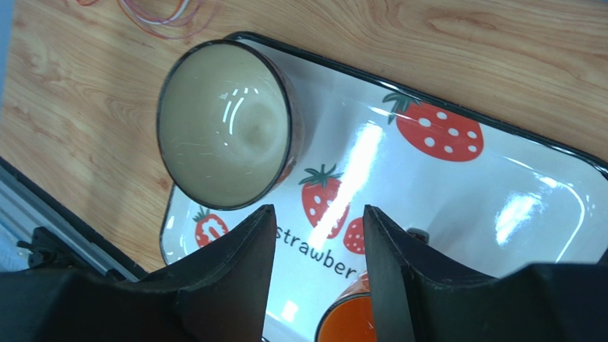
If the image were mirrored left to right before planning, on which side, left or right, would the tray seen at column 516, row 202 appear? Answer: Left
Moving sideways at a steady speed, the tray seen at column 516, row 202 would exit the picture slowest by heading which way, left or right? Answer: Left
